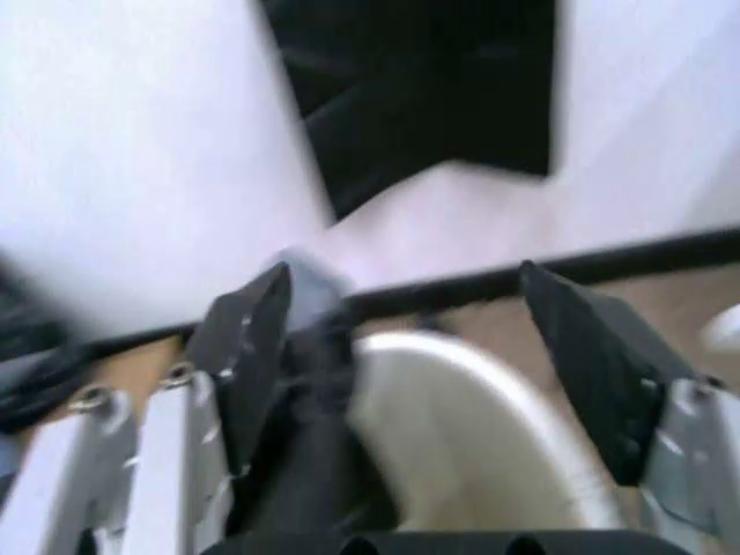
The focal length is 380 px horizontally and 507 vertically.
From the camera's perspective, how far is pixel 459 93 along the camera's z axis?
413 millimetres

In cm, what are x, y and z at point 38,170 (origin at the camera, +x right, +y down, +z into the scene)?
(-48.5, -12.3, 55.4)

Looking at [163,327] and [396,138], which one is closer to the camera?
[396,138]

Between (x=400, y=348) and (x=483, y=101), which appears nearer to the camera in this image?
(x=400, y=348)

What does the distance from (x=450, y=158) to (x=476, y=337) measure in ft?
0.734

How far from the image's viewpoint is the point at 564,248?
0.556 metres

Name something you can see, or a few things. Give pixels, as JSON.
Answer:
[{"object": "bin", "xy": [463, 452]}, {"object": "garbage bag", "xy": [301, 474]}]

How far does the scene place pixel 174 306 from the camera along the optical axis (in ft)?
2.273

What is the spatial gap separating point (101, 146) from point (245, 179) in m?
0.204

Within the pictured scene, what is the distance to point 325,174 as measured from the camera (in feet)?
1.516

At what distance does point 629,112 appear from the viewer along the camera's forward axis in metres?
0.443

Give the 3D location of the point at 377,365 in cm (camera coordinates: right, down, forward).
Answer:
(0.9, 4.9, 28.8)

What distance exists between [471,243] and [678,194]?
272mm

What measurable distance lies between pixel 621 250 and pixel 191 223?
2.143ft

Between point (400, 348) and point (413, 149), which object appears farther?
point (413, 149)

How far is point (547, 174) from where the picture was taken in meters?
0.421

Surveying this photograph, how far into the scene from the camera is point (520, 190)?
510mm

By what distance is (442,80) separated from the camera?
1.351 ft
